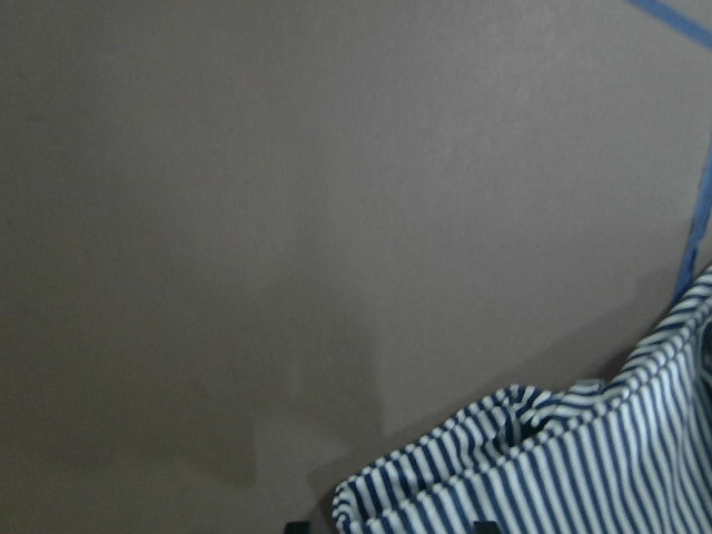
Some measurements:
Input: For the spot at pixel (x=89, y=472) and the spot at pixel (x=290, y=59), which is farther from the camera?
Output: Seen from the camera, of the spot at pixel (x=89, y=472) and the spot at pixel (x=290, y=59) the further one is the spot at pixel (x=290, y=59).
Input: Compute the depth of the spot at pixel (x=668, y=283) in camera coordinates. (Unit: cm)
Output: The camera is separated from the spot at pixel (x=668, y=283) by 23.3 cm.
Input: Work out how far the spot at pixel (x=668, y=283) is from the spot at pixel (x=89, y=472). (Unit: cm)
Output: Going straight from the spot at pixel (x=668, y=283) to the spot at pixel (x=89, y=472) covers 24.5 cm.
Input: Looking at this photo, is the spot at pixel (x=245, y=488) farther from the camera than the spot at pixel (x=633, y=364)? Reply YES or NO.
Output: NO
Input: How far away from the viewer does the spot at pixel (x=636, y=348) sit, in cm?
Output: Measured from the camera, the spot at pixel (x=636, y=348) is 22.7 cm away.
